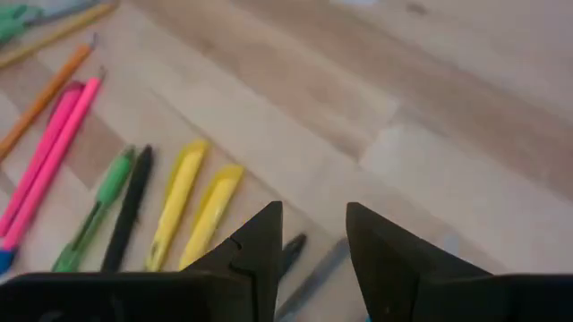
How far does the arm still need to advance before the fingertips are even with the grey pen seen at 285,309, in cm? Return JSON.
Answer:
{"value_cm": 2.8}
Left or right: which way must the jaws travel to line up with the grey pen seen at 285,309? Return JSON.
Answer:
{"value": "left"}
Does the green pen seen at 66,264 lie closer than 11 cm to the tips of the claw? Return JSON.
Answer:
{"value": false}
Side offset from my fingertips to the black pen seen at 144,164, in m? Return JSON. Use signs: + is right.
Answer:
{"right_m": -0.112}
